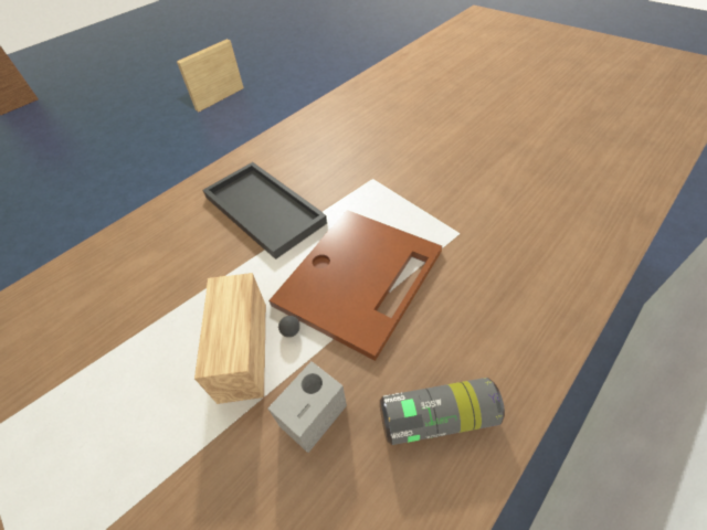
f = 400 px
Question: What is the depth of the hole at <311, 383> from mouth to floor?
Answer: around 3.0 centimeters

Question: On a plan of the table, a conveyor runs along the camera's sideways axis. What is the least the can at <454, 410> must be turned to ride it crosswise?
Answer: around 85 deg

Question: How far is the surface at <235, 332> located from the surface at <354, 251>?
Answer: around 23.6 centimeters

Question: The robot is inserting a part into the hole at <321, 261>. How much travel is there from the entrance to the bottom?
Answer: around 0.9 centimeters

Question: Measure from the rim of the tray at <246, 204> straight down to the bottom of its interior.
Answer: around 1.2 centimeters

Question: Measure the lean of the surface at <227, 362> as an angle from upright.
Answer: around 90 deg

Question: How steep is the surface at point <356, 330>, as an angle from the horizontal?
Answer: around 0 deg

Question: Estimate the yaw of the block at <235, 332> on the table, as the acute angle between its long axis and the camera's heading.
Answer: around 3 deg

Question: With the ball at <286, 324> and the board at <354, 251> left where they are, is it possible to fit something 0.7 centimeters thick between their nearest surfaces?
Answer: no

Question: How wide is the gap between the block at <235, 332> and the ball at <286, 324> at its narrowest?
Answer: around 2.1 centimeters

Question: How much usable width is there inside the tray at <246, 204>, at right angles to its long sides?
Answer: around 9.9 centimeters

